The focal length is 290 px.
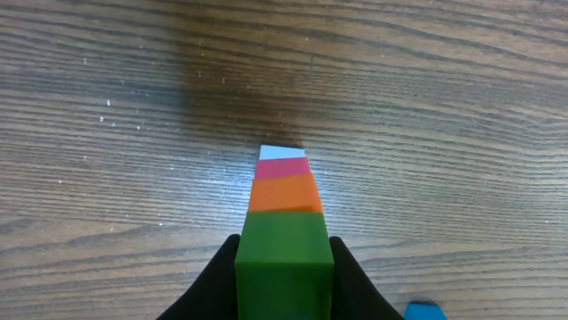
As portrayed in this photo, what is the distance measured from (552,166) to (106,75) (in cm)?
27.3

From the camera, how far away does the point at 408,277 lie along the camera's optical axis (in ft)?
0.70

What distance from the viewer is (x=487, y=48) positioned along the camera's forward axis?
0.16 metres

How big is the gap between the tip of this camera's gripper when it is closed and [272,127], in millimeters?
87

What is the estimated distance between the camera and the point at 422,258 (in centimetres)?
20.7

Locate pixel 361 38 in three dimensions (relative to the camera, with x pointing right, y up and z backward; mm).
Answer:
(42, 66, -153)

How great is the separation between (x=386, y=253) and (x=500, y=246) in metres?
0.08

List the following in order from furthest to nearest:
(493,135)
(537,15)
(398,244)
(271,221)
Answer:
(398,244) → (493,135) → (537,15) → (271,221)

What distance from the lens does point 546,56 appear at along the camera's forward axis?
0.16m

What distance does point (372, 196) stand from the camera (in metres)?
0.19

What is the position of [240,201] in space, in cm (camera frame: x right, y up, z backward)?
(-2.7, -2.4, -18.6)

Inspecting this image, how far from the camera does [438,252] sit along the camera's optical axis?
0.673 feet

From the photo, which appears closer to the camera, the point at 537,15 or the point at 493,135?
the point at 537,15

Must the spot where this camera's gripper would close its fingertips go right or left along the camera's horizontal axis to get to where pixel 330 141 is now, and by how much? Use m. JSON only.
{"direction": "right", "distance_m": 0.028}

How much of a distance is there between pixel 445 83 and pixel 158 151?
17.0cm

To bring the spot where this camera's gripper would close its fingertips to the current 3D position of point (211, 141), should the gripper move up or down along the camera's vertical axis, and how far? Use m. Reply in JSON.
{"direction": "up", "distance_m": 0.043}

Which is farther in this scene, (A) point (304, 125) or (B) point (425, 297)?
(B) point (425, 297)

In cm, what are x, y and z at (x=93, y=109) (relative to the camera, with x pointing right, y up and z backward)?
(-10.6, 3.0, -16.3)

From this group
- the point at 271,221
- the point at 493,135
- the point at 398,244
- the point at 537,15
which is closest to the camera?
the point at 271,221

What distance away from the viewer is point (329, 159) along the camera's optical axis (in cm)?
17.7

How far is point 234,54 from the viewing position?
0.506 feet

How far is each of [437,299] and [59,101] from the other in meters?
0.29

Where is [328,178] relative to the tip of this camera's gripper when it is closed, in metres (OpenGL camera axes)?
(0.029, 0.021, -0.082)

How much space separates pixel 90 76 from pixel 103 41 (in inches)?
0.82

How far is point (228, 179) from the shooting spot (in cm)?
18.0

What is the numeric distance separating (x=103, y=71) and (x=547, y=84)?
248mm

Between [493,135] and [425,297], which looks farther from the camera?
[425,297]
